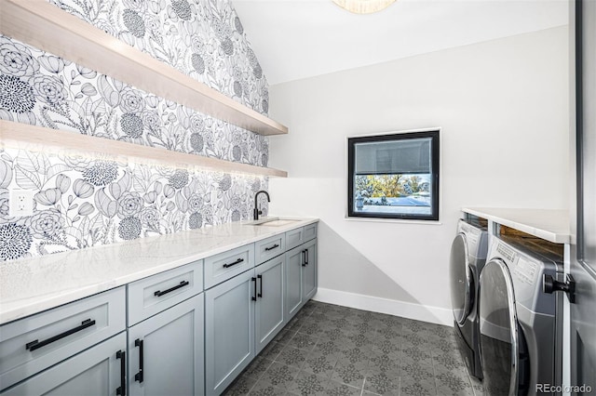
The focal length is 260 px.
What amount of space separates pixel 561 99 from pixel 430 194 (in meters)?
1.17

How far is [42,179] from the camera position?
4.02ft

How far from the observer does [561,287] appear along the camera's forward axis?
81 cm

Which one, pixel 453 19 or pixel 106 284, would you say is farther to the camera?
pixel 453 19

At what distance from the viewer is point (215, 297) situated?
4.58 ft

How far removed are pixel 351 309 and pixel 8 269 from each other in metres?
2.53

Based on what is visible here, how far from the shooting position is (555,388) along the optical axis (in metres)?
0.86

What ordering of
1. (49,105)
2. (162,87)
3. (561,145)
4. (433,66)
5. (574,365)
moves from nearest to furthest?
(574,365)
(49,105)
(162,87)
(561,145)
(433,66)

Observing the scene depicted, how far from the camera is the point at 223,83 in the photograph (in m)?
2.42

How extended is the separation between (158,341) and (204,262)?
377 millimetres

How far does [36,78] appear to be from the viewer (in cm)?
121

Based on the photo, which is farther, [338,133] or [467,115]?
[338,133]

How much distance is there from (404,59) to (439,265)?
199 centimetres

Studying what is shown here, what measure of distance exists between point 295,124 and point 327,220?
3.84 feet

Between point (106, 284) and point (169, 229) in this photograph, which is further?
point (169, 229)

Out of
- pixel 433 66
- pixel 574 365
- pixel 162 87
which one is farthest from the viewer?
pixel 433 66

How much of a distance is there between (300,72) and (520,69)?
6.55 feet

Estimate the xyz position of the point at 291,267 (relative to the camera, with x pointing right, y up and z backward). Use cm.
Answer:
(-5, -61, -227)

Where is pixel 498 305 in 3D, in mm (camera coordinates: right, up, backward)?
(851, -456, -1098)

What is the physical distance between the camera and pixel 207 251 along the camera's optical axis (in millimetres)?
1327

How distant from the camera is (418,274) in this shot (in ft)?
8.08

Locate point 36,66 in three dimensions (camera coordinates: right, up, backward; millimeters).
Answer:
(-1217, 614, -1205)

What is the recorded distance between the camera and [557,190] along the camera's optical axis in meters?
2.03
